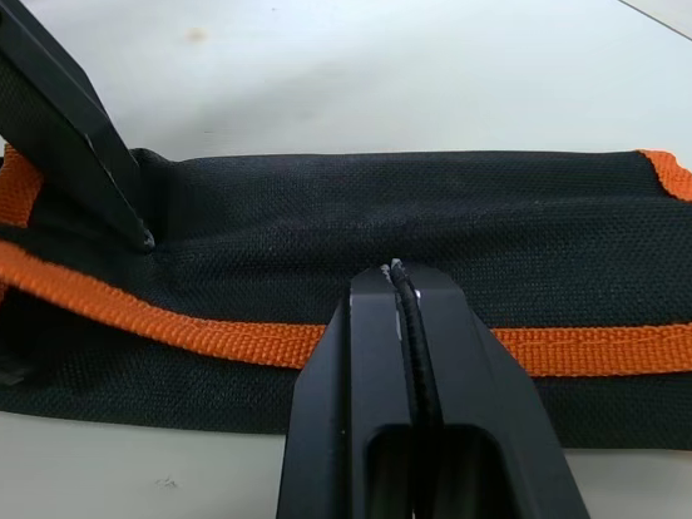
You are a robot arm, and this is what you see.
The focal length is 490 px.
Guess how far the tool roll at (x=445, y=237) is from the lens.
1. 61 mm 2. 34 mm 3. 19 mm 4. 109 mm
4
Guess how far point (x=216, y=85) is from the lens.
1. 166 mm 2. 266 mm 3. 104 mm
1
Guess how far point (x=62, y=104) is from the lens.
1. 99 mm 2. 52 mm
1
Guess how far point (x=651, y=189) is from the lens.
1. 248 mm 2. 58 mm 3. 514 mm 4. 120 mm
4
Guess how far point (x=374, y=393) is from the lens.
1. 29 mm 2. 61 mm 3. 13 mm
2
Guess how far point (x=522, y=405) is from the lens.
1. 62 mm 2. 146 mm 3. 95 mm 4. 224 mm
1
